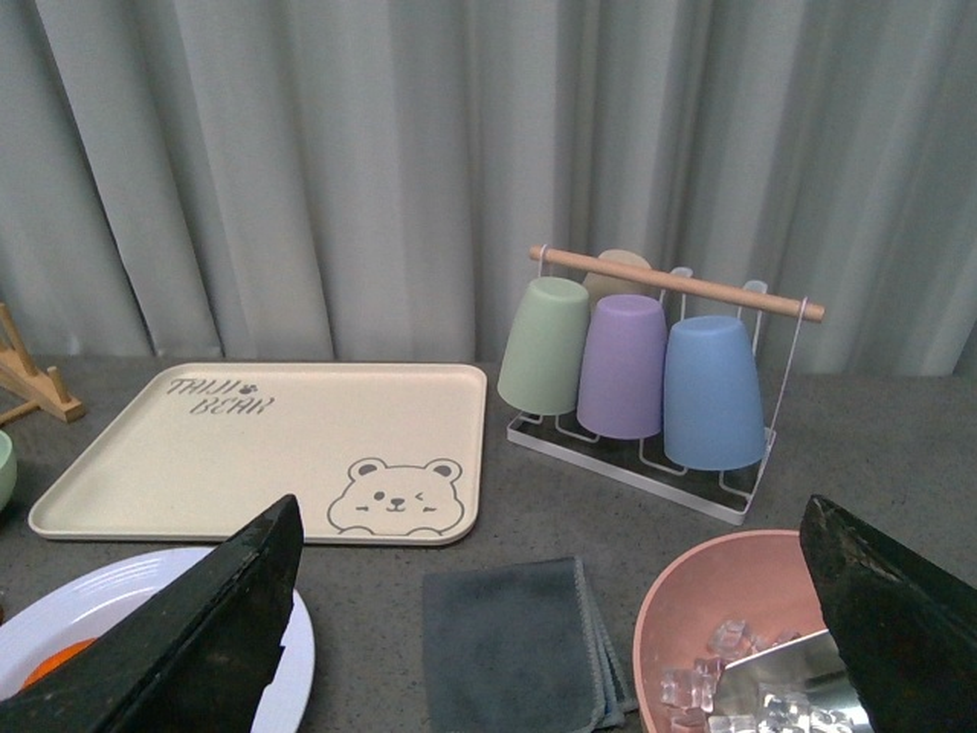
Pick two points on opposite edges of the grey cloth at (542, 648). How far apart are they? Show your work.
True size ≈ 12.4 cm
Opposite edges: (423, 663), (609, 641)
Size in the image = √((609 - 423)² + (663 - 641)²) = 187 px
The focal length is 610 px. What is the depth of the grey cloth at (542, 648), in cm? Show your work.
Depth = focal length × true size / size in the image = 610 × 12.4 / 187 = 40.4 cm
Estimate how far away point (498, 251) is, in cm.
70.0
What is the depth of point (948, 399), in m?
0.670
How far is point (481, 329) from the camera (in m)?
0.754
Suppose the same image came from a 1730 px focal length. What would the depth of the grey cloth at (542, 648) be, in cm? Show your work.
Depth = focal length × true size / size in the image = 1730 × 12.4 / 187 = 114.7 cm
